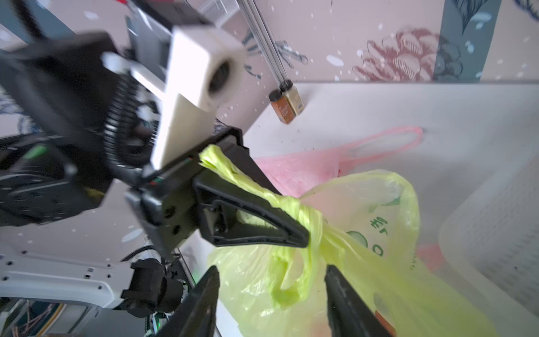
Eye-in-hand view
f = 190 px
the ribbed black hose at x=116, y=136 distance (gripper tips) - 139 mm.
the white basket at x=489, y=234 separation from fingertips - 356 mm.
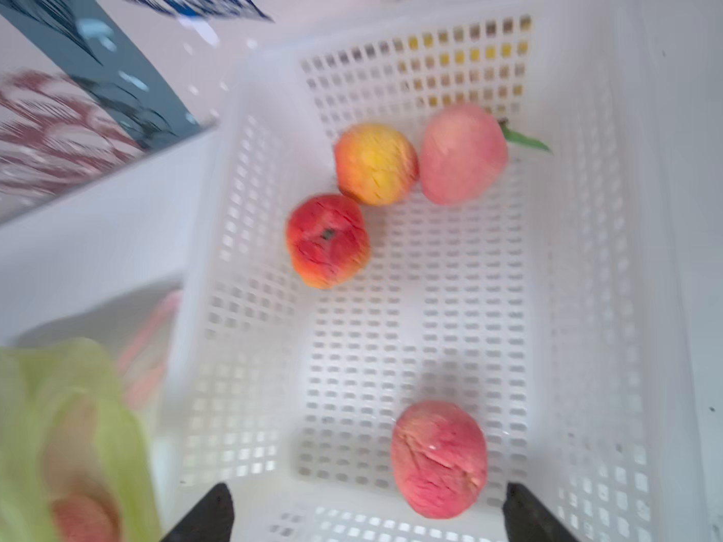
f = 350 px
the peach at x=375, y=152 distance (gripper tips) - 225 mm.
the white basket at x=508, y=308 separation from fingertips - 206 mm.
